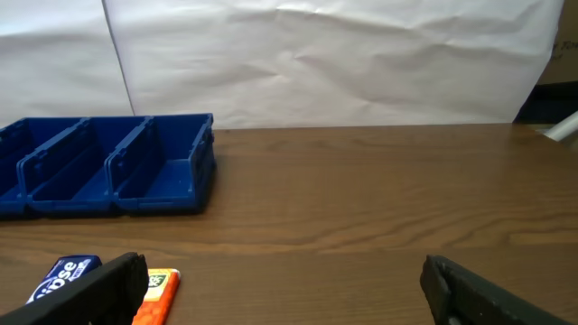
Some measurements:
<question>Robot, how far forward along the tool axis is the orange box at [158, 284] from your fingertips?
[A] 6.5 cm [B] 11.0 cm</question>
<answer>B</answer>
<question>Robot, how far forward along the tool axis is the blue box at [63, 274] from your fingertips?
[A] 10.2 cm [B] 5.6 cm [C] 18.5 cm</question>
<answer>A</answer>
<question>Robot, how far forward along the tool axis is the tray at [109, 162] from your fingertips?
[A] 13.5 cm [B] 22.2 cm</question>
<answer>B</answer>
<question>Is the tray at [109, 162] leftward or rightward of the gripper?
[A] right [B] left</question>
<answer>B</answer>
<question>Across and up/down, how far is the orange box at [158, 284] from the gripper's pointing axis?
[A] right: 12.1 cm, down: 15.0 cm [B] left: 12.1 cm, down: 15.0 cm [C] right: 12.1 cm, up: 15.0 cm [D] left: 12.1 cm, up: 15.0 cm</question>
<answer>B</answer>
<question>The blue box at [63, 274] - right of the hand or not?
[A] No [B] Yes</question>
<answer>A</answer>
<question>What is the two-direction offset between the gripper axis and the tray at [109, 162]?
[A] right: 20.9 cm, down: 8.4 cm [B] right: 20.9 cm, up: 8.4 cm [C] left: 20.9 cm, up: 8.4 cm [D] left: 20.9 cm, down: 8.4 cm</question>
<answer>D</answer>
